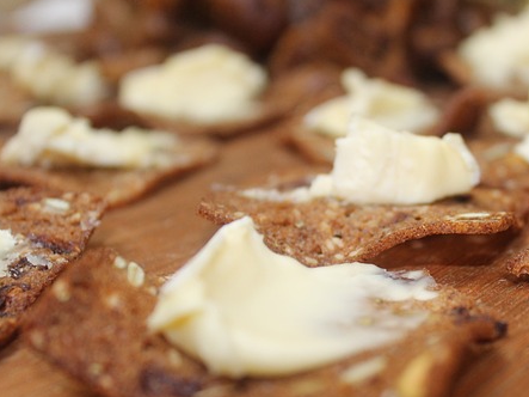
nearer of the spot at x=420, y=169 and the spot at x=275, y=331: The spot at x=275, y=331
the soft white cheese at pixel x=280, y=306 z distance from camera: 13.3 cm
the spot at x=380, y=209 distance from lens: 16.4 cm
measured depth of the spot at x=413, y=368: 12.0 cm
